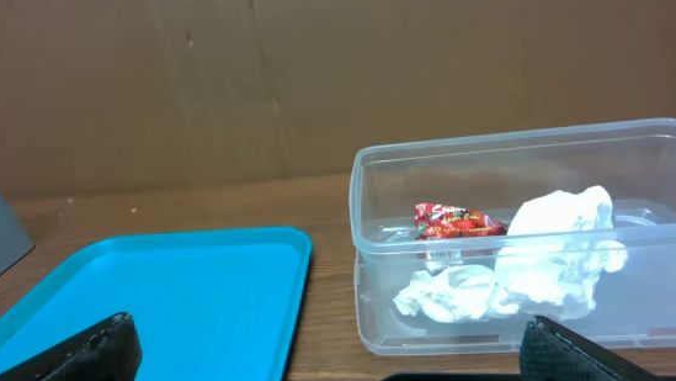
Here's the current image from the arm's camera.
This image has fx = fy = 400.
In terms of distance to the camera, between point (140, 339) and point (221, 36) the larger belongs to point (221, 36).
The real-world distance between point (221, 36) and point (89, 368) is approximately 22.1 in.
The depth of point (482, 229) is 14.8 in.
Between point (89, 368) and point (346, 38), the greater distance from the camera belongs to point (346, 38).
